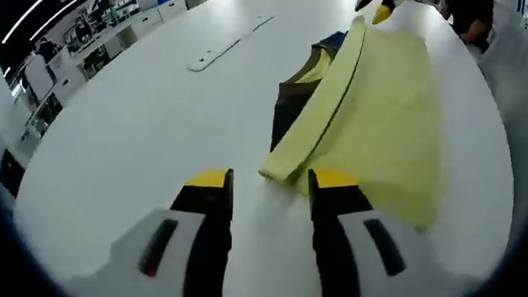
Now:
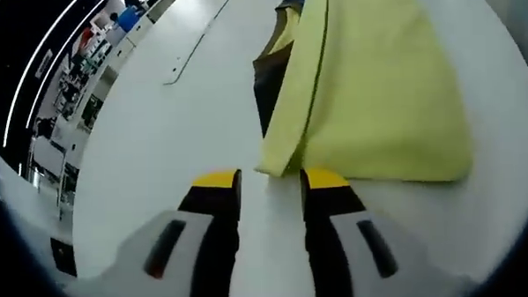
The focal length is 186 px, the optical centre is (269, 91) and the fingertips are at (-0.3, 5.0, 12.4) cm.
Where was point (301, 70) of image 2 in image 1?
[321, 105]
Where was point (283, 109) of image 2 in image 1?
[296, 132]
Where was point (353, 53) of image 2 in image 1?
[367, 106]
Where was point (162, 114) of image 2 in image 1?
[176, 95]
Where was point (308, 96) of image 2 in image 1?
[320, 128]
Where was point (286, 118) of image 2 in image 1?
[296, 139]
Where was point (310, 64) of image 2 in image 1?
[330, 103]
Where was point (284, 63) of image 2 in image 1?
[307, 94]
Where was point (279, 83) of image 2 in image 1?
[299, 109]
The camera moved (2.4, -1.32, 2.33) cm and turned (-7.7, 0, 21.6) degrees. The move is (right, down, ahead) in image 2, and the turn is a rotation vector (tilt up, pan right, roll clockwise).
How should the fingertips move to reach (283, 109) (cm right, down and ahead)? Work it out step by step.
Same point in image 1: (296, 132)
Lens distortion: small
With the camera's turn undone = (296, 132) rotated by (7.7, 0, -21.6) degrees = (304, 94)
Disparity in x = 304 - 283 = 21 px
Pixels from centre = 304 - 269 = 35 px
Depth = (focal length · move right - pixels from centre · move ahead) / disparity = (186 · 2.4 - 35 · 2.33) / 21 = (446.4 - 81.55) / 21 = 364.85 / 21 = 17.4 cm
Right of the camera = (x - centre x) · depth / focal length = (283 - 269) · 17.4 / 186 = 1.3 cm
Down from the camera = (y - centre y) · depth / focal length = (109 - 91) · 17.4 / 186 = 1.7 cm
From the fingertips = (right, down, depth) - fingertips = (1.3, 1.7, 17.4) - (-0.3, 5.0, 12.4) = (1.6, -3.3, 5.0) cm
Would closing now pinch that exact spot? no
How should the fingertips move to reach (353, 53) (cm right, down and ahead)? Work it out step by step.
Same point in image 1: (367, 106)
Lens distortion: too large to triangulate
Depth by eye ≈ 17.7 cm
Right of the camera ≈ 8.8 cm
Down from the camera ≈ -4.0 cm
From the fingertips = (right, down, depth) - fingertips = (8.8, -4.0, 17.7) - (-0.3, 5.0, 12.4) = (9.1, -9.0, 5.3) cm
Would closing now pinch that exact spot? no
